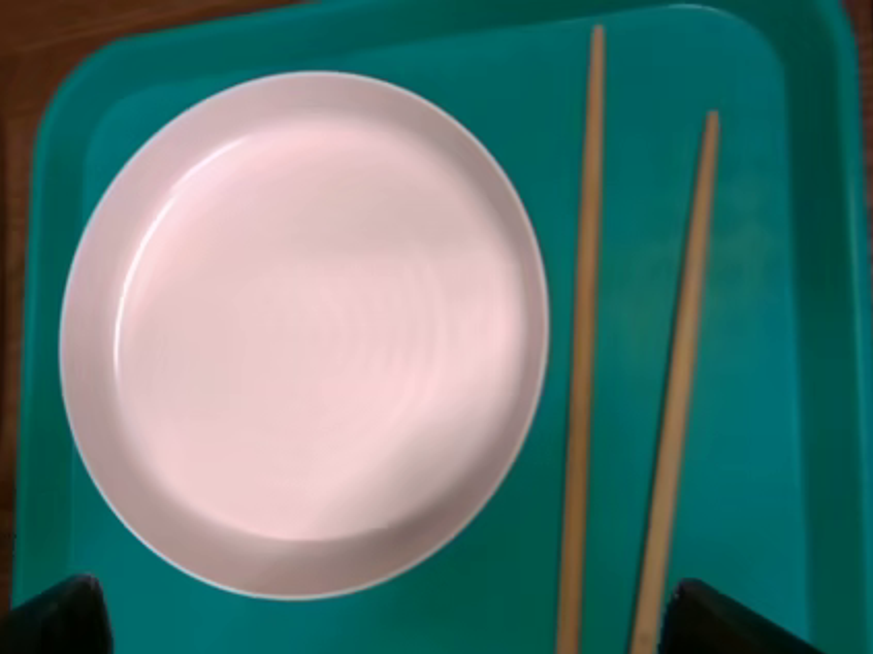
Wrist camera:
Operator: The white bowl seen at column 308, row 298 - right of the hand or not?
Robot: Nope
Operator: How much approach distance remains between the fingertips and the white bowl?
Robot: About 6.8in
